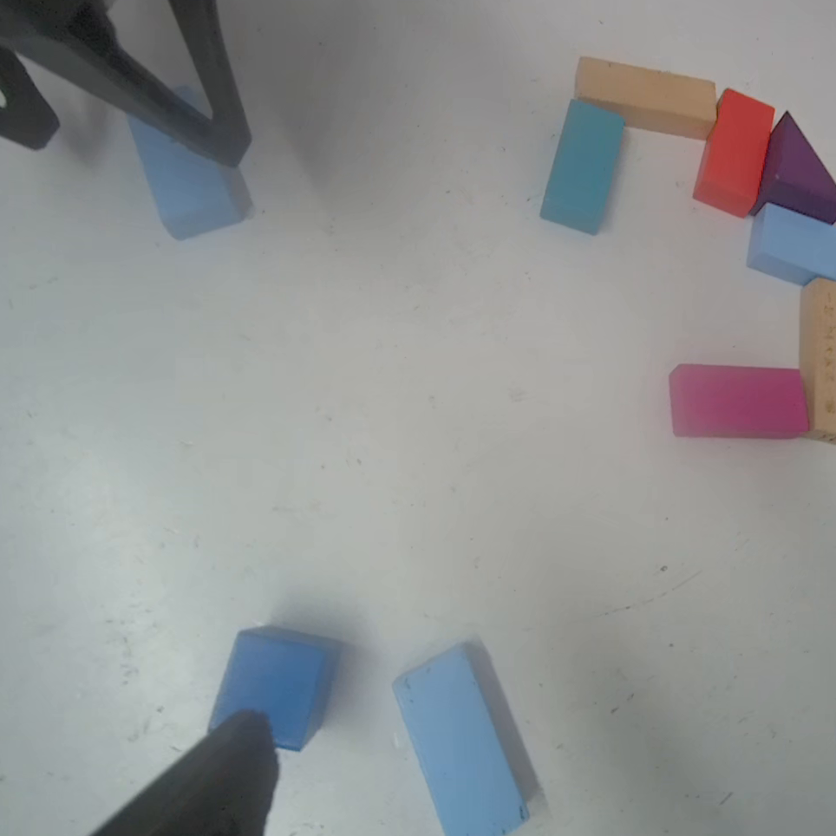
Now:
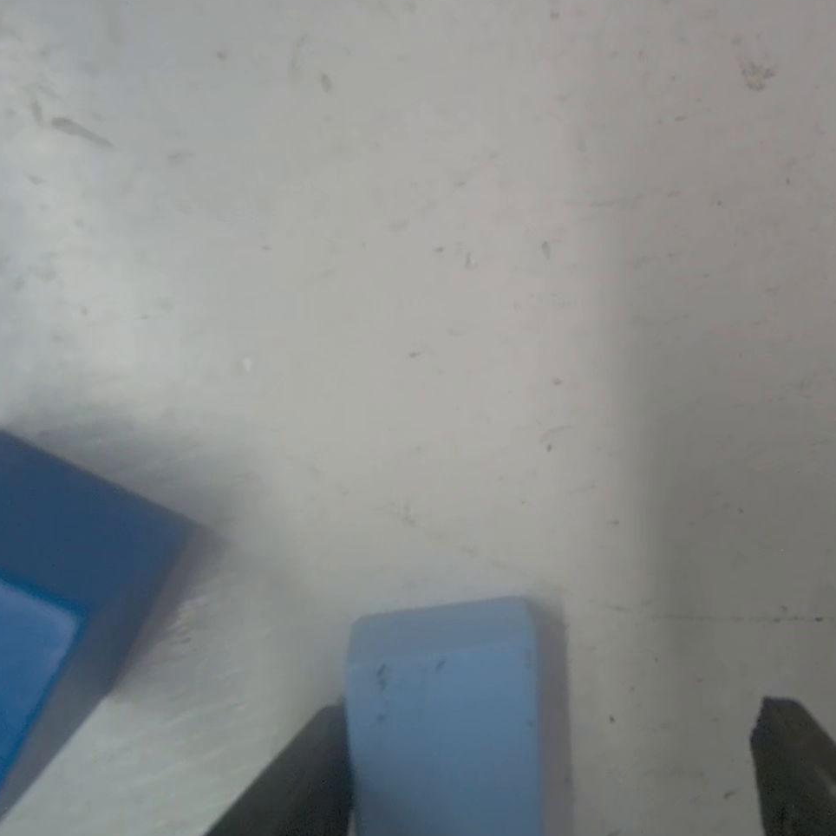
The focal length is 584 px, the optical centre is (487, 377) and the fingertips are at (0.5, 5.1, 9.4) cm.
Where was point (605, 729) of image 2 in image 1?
[539, 691]
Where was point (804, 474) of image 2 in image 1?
[595, 542]
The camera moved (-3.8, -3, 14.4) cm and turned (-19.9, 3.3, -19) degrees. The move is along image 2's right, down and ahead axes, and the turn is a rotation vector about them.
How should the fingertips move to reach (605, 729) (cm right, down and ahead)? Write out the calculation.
Match in image 1: (539, 691)
Lens distortion: small
Without the rotation = (539, 691) rotated by (19.9, -3.3, 19) degrees = (439, 461)
Parallax in y = 461 − 729 = -268 px
Pixels from centre = 461 − 377 = 84 px
Depth = (focal length × move down − pixels from centre × move ahead) / parallax = (584 × (-3) − 84 × 14.4) / (-268) = (-1752 − 1209.6) / (-268) = -2961.6 / (-268) = 11.1 cm
Right of the camera ≈ 2.2 cm
Down from the camera ≈ 6.3 cm
Offset = (right, down, depth) − fingertips = (2.2, 6.3, 11.1) − (0.5, 5.1, 9.4) = (1.7, 1.2, 1.7) cm
Between the fingers? maybe
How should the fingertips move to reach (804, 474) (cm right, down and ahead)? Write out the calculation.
Match in image 1: (595, 542)
Lens distortion: small
Without the rotation = (595, 542) rotated by (19.9, -3.3, 19) degrees = (533, 357)
Parallax in x = 533 − 804 = -271 px
Pixels from centre = 533 − 487 = 46 px
Depth = (focal length × move right − pixels from centre × move ahead) / parallax = (584 × (-3.8) − 46 × 14.4) / (-271) = (-2219.2 − 662.4) / (-271) = -2881.6 / (-271) = 10.6 cm
Right of the camera ≈ 5.7 cm
Down from the camera ≈ 1.6 cm
Offset = (right, down, depth) − fingertips = (5.7, 1.6, 10.6) − (0.5, 5.1, 9.4) = (5.2, -3.5, 1.2) cm
Between the fingers? no
